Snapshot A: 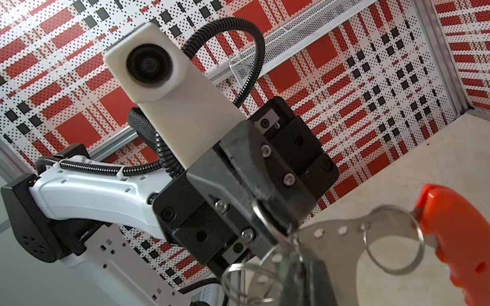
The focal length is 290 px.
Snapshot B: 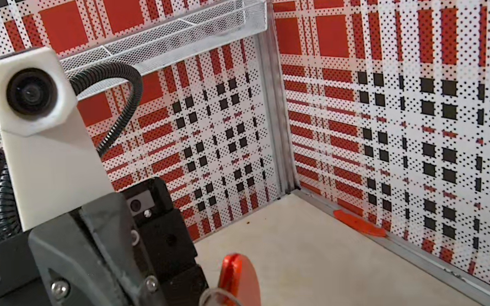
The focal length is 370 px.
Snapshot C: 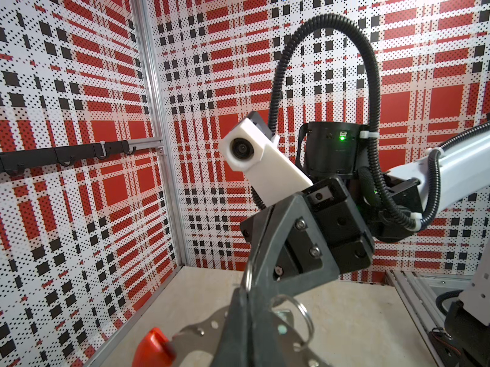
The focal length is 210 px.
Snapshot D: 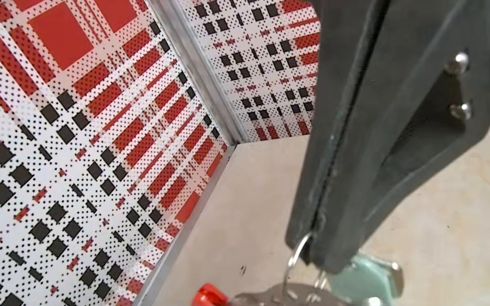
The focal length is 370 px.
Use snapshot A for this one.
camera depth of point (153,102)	18 centimeters.
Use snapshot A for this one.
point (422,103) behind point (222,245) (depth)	54 centimeters.
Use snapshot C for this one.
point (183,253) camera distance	85 centimeters.
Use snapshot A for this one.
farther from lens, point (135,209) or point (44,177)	Point (44,177).
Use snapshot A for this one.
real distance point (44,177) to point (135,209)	14 centimeters.
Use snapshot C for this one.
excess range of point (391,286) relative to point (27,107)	22 centimeters.
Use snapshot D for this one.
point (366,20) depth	9 centimeters.
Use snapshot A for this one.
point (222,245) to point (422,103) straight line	78 centimeters.
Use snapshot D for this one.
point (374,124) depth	9 centimeters.
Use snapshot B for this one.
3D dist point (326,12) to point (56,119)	63 centimeters.
